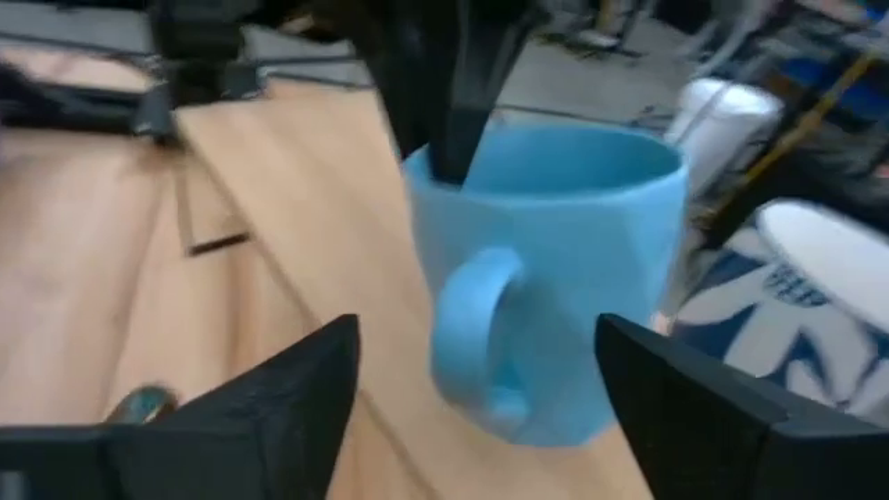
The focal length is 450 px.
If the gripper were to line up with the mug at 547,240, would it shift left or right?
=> right
